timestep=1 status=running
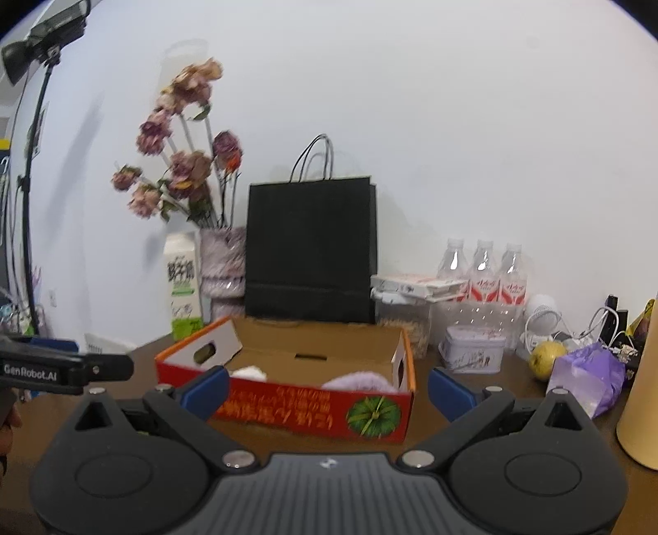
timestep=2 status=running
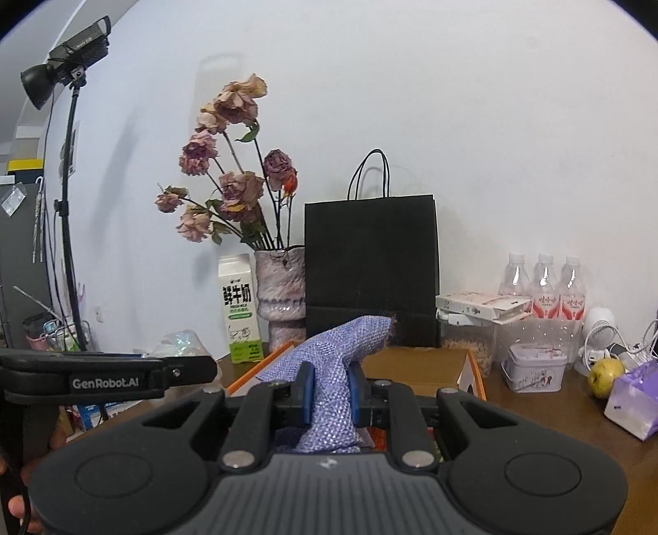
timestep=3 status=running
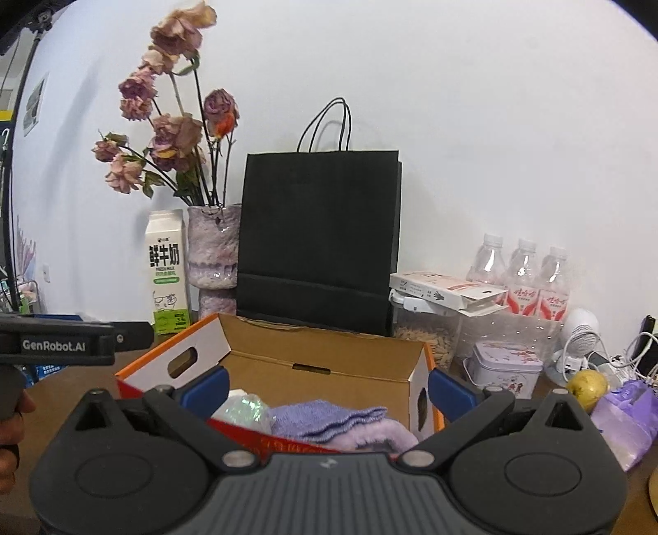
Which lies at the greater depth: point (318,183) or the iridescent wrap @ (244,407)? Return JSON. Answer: {"estimate": "point (318,183)"}
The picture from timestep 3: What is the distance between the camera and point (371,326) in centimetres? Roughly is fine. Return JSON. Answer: {"estimate_cm": 45}
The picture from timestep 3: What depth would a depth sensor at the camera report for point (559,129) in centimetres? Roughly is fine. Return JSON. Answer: {"estimate_cm": 36}
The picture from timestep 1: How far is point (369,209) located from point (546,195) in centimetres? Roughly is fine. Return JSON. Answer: {"estimate_cm": 40}
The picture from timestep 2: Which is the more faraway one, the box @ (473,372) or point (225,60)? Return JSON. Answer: {"estimate": "point (225,60)"}
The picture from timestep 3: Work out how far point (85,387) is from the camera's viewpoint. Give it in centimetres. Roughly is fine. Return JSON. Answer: {"estimate_cm": 33}
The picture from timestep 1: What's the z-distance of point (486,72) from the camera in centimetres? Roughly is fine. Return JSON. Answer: {"estimate_cm": 47}
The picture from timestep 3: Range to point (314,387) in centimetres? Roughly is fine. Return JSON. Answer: {"estimate_cm": 41}
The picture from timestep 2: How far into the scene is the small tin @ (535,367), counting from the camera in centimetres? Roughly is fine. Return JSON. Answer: {"estimate_cm": 42}
